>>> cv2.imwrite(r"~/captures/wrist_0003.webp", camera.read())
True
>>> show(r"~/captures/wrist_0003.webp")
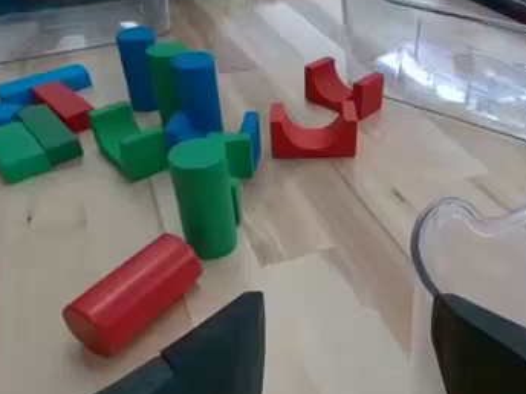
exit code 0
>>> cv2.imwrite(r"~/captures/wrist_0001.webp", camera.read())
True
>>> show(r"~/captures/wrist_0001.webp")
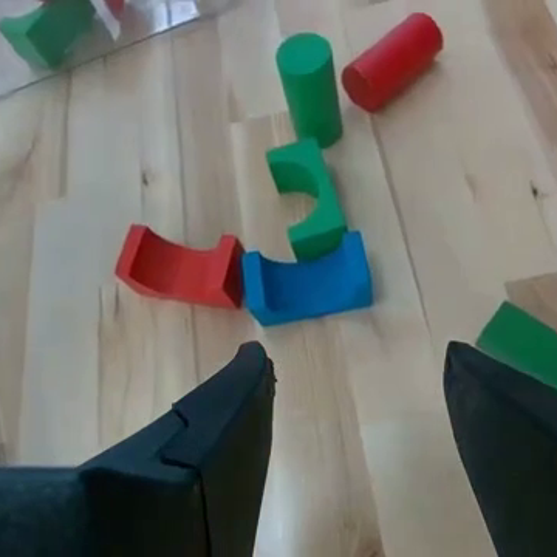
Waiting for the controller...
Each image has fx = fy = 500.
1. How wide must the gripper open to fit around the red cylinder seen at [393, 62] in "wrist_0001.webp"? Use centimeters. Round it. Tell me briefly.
Somewhere near 3 cm.
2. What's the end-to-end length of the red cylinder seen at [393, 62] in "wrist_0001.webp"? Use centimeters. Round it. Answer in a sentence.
I make the red cylinder seen at [393, 62] in "wrist_0001.webp" about 7 cm.
